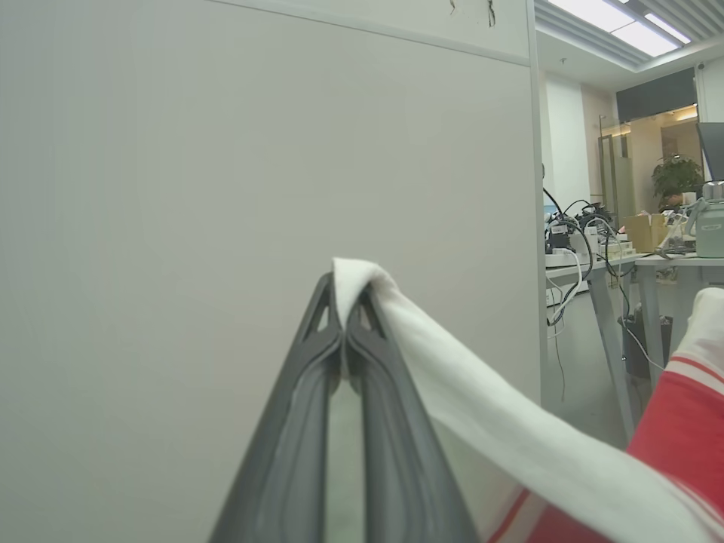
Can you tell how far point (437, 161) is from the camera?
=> 63.8 cm
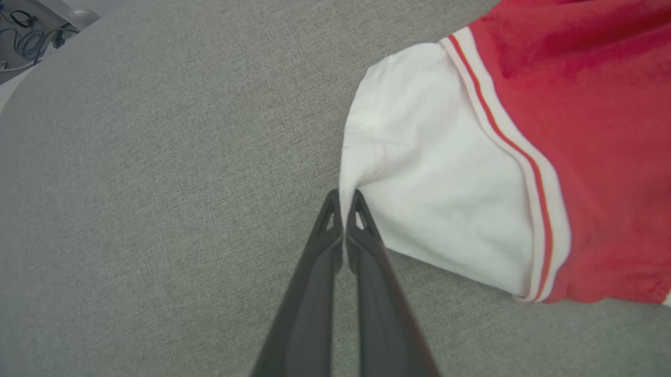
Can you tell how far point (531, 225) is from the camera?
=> 13.0 cm
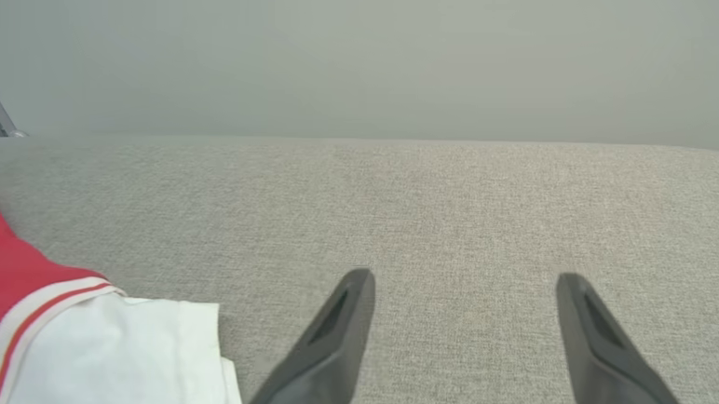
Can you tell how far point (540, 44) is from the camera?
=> 52.2 cm
